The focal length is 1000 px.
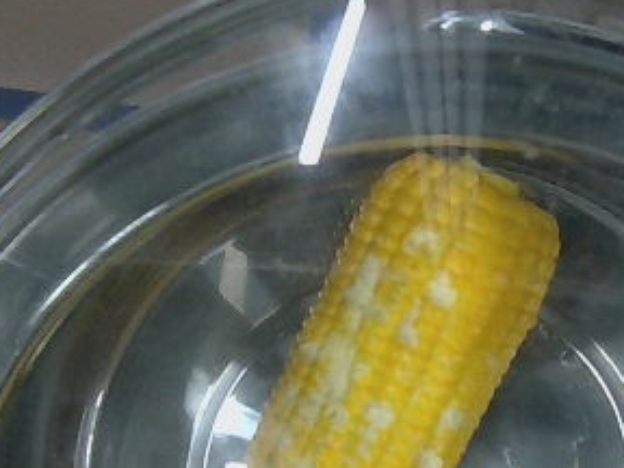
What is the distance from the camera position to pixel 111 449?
21.9cm

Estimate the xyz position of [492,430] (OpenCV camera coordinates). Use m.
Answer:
(0.053, 0.057, 0.286)

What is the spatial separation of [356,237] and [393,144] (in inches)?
1.31

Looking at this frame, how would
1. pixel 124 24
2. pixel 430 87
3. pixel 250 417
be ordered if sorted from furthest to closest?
pixel 124 24
pixel 250 417
pixel 430 87

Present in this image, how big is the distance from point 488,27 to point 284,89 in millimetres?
41

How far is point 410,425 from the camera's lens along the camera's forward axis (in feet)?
0.747

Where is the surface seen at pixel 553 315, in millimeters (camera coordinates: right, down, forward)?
(67, 22, 272)

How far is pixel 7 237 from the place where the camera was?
18.7cm

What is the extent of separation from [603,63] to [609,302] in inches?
3.39

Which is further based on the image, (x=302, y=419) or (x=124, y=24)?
(x=124, y=24)

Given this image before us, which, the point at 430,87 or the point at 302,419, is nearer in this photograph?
the point at 430,87

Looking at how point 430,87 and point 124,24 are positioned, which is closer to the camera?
point 430,87

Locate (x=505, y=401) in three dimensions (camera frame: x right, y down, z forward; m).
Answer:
(0.056, 0.049, 0.285)

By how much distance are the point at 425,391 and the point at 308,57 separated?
8.4 centimetres

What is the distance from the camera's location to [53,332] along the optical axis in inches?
7.78

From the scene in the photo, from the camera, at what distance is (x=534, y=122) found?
0.204 m

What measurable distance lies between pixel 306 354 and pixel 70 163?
0.259ft

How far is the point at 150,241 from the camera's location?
0.199 meters

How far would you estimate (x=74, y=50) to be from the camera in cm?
32.3

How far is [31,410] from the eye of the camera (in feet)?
0.667

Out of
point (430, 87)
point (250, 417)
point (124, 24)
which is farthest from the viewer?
point (124, 24)

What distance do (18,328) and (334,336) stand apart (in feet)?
0.240

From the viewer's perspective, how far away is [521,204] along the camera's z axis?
225 mm
